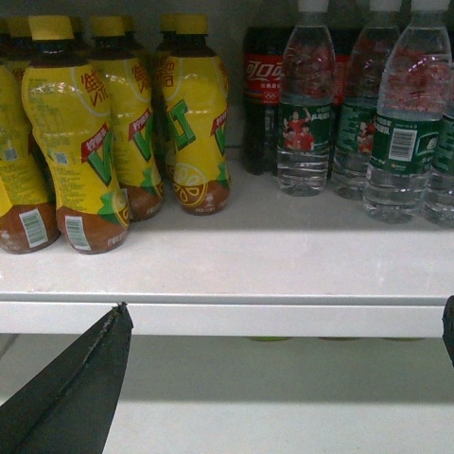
To sit at the horizontal centre of the frame, the bottle should move left.
For the dark green label to be centred across the width of the image, it must move to the left.
